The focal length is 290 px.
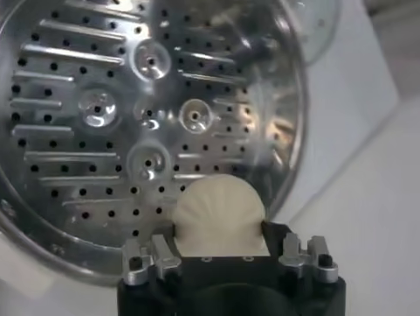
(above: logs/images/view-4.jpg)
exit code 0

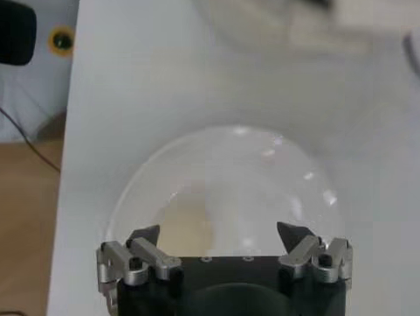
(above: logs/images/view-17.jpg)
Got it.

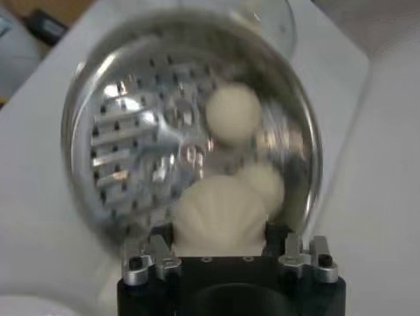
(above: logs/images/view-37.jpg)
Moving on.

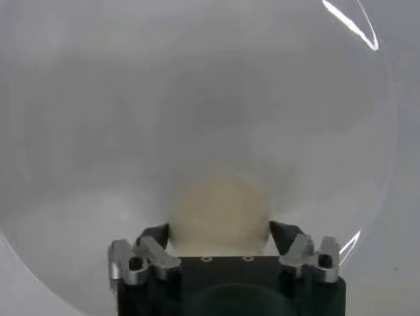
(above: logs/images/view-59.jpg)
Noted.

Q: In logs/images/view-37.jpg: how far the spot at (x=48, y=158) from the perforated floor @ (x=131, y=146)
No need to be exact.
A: 18 cm
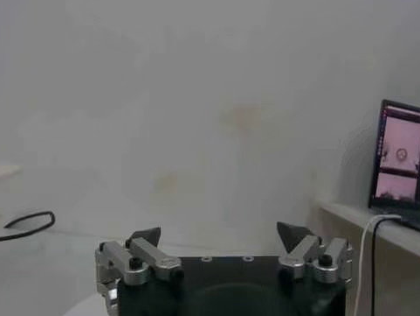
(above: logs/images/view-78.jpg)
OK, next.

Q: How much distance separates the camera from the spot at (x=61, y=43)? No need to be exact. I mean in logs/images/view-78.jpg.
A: 61 cm
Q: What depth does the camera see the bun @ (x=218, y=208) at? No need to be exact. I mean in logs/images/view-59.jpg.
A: 23 cm
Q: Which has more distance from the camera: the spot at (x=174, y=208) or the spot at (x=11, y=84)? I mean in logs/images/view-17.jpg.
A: the spot at (x=11, y=84)
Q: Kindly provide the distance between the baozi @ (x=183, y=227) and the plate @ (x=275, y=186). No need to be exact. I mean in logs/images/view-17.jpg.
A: 13 cm
